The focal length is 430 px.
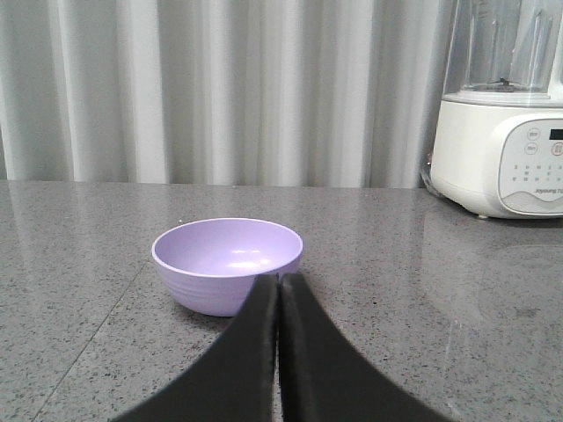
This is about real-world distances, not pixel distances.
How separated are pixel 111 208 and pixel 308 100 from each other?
14.88 inches

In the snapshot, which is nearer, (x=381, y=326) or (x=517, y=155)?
(x=381, y=326)

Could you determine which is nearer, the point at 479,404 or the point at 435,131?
the point at 479,404

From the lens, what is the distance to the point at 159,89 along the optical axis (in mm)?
759

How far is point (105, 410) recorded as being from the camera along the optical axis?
27.6cm

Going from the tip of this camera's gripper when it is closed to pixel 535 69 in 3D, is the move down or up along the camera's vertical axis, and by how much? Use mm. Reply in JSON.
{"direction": "up", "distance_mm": 210}

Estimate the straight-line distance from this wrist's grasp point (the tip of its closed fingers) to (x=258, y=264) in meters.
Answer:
0.316

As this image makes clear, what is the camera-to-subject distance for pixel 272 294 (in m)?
0.102

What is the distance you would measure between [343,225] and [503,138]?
23.5cm

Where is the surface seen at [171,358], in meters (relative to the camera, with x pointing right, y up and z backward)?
(-0.081, -0.119, -0.324)

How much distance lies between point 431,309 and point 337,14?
537 mm

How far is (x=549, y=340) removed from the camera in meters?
0.354

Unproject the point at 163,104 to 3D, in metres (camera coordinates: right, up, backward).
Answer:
(-0.205, 0.163, -0.767)

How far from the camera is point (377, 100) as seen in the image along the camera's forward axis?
79.4 cm

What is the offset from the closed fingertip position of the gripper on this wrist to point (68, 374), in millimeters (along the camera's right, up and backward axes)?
(-147, -93, -186)

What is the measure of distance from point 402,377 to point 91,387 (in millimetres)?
212

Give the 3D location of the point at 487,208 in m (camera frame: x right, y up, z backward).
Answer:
(0.291, -0.016, -0.619)

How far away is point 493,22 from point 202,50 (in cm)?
46.3

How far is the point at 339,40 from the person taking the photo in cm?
75.1

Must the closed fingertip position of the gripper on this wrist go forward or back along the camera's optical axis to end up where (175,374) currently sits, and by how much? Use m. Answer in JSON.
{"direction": "forward", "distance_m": 0.186}

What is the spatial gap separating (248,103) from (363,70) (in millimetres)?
209

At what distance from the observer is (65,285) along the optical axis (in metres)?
0.428

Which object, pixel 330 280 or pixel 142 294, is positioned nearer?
pixel 142 294

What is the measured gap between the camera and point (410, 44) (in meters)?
0.767

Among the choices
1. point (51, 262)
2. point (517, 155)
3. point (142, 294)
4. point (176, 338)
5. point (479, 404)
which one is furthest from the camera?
point (517, 155)

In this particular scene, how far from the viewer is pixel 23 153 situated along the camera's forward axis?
80.7cm

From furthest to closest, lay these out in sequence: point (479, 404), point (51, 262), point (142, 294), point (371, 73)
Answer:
point (371, 73) → point (51, 262) → point (142, 294) → point (479, 404)
